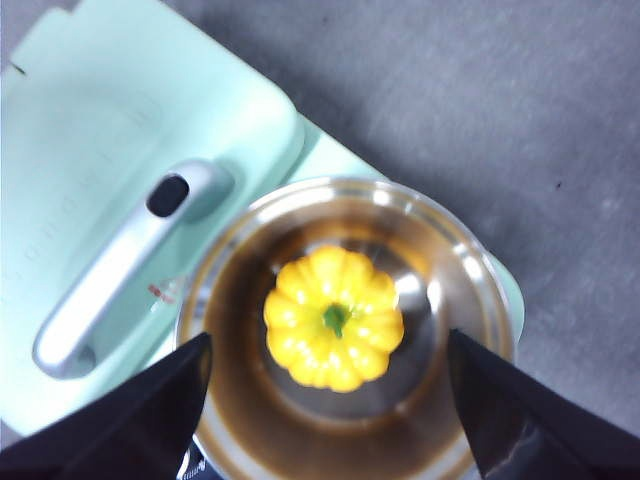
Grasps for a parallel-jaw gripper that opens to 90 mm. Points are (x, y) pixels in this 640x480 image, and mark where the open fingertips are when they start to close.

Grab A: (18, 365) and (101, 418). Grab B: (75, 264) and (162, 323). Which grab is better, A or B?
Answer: B

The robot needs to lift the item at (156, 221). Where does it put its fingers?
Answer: [[91, 245], [173, 306]]

